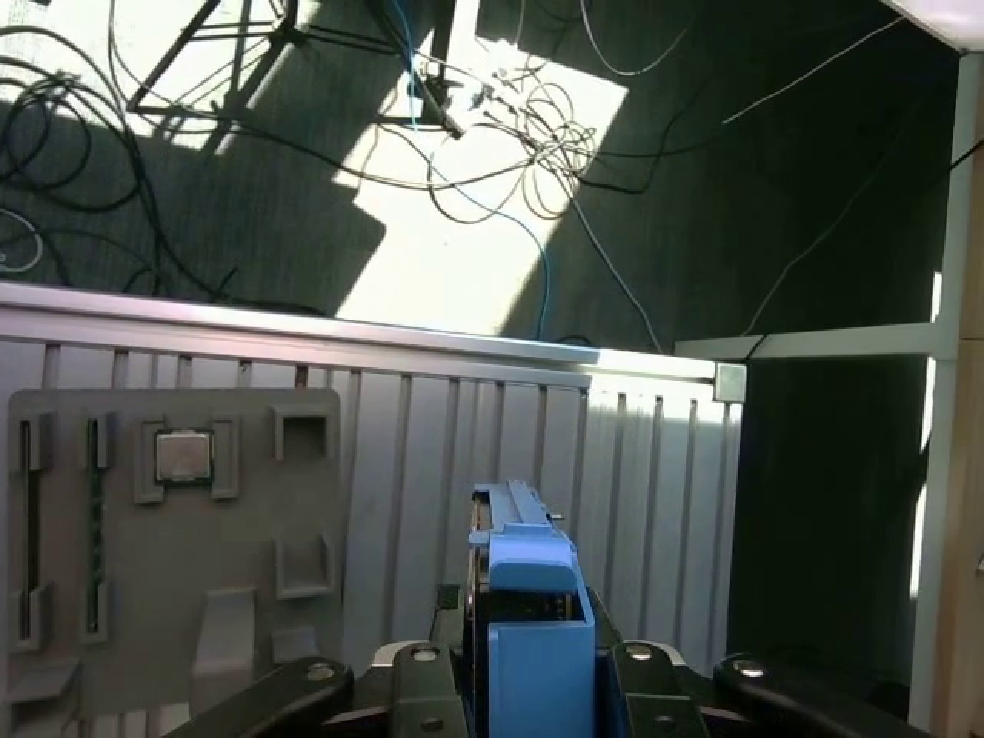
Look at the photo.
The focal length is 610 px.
1. Need depth of the ribbed metal table at pixel 462,446 from the camera. A rough figure will do.
The ribbed metal table at pixel 462,446 sits about 500mm away.
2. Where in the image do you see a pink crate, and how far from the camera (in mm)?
I can't tell, because I don't see any pink crate.
3. Grasp planning: width of the processor chip? A rough figure will do.
It measures about 33mm.
